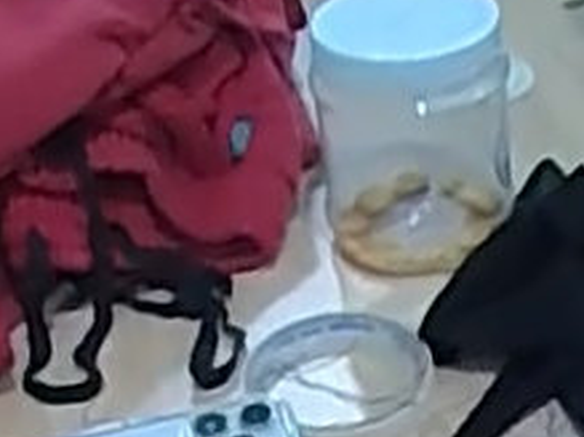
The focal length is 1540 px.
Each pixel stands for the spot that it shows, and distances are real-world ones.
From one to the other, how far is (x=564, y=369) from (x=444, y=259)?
0.371ft

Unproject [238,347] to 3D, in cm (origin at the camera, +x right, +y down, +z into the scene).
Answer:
(-2.5, 6.1, 72.8)

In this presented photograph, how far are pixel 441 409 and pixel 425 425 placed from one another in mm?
11

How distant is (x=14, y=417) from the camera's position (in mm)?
725

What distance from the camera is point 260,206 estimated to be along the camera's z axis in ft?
2.57

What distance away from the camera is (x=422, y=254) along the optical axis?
0.78m

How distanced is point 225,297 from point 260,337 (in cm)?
3.6

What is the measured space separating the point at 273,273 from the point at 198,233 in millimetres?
45

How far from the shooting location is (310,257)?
795 mm

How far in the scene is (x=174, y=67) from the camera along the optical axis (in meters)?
0.78

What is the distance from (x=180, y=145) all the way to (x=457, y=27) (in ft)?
0.53

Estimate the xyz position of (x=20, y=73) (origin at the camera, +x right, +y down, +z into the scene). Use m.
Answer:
(-0.126, -0.068, 0.731)

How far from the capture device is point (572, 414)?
26.59 inches

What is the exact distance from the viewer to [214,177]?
2.621 feet

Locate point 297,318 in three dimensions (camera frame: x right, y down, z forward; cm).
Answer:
(0.3, 4.9, 75.2)

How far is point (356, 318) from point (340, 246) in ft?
0.22

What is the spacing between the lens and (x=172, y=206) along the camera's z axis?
0.78 meters

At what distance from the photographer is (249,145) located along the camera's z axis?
80.1cm
